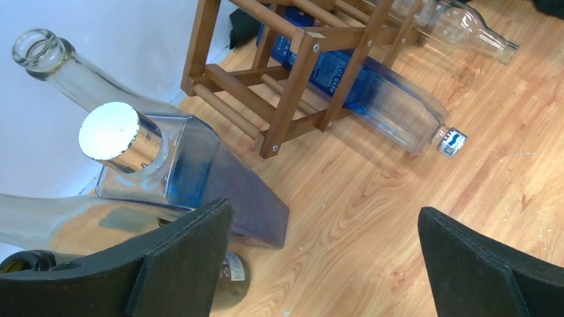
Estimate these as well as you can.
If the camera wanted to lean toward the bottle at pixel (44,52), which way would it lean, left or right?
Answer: left
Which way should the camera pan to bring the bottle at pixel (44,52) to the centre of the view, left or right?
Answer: left
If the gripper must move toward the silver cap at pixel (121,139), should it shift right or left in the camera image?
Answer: left
